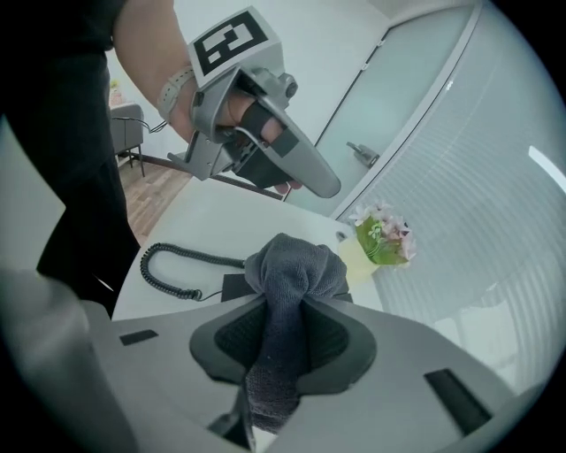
Q: Guess how far the cloth @ (292, 266) is from the lens.
1. 3.2 cm
2. 18.0 cm
3. 10.1 cm
4. 5.7 cm
A: 3
Q: which one closer to camera, pixel (198, 114) or pixel (192, 134)?
1. pixel (198, 114)
2. pixel (192, 134)
A: 1
Q: how much further back is pixel (238, 223) compared to pixel (234, 110)
1. 21.4 cm
2. 33.2 cm
A: 1
Q: distance camera pixel (291, 155)
1. 97.2 cm
2. 9.7 cm
3. 45.1 cm
4. 20.9 cm
A: 2
Q: What's the depth to pixel (262, 134)?
1. 2.4 cm
2. 9.1 cm
3. 3.8 cm
4. 5.9 cm
A: 2
Q: Q: distance between pixel (262, 134) and the cloth @ (292, 266)?
1. 22.0 cm
2. 94.3 cm
3. 45.5 cm
4. 10.6 cm
A: 4
Q: What's the range from the camera to pixel (279, 336)?
1. 0.9 cm
2. 8.5 cm
3. 1.9 cm
4. 4.0 cm
A: 2
Q: Pixel (192, 134) from pixel (238, 223), distance?
1. 41.6 cm
2. 21.0 cm
3. 10.6 cm
4. 5.4 cm
A: 2
